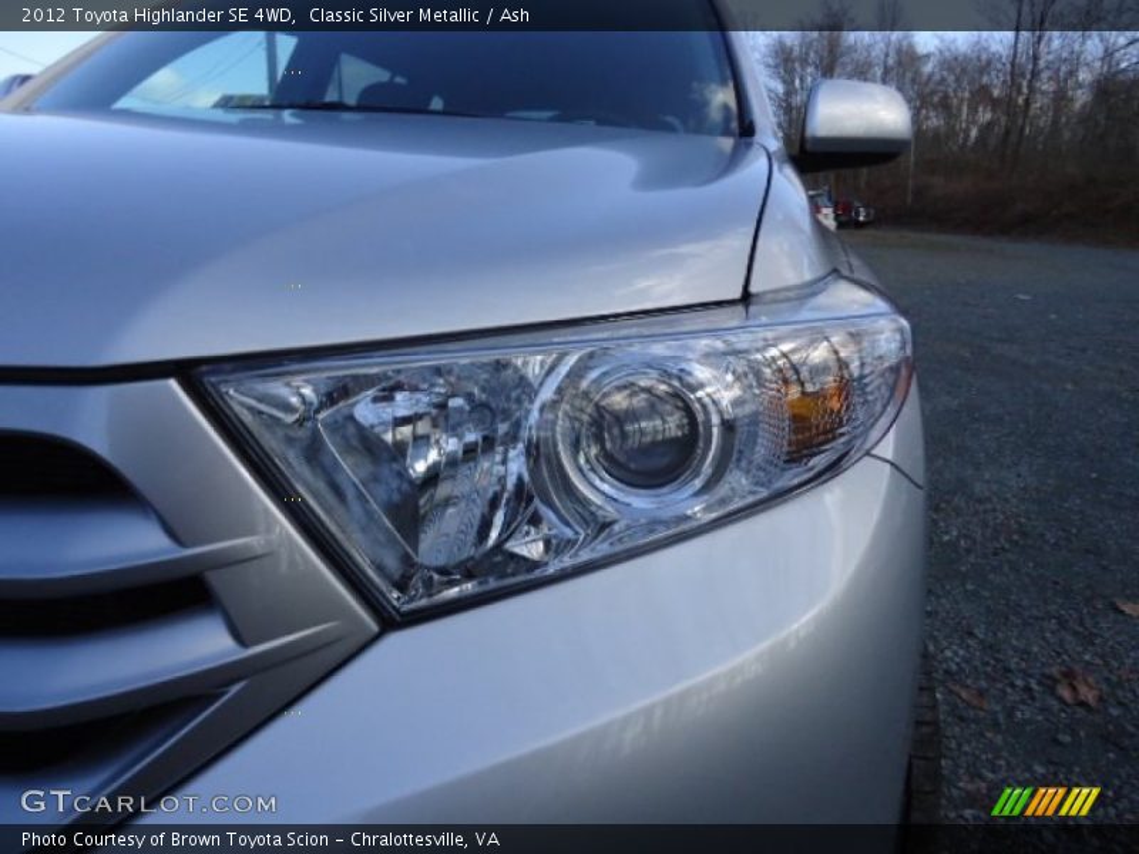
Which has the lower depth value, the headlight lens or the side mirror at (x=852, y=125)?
Between the headlight lens and the side mirror at (x=852, y=125), the one that comes first in depth is the headlight lens.
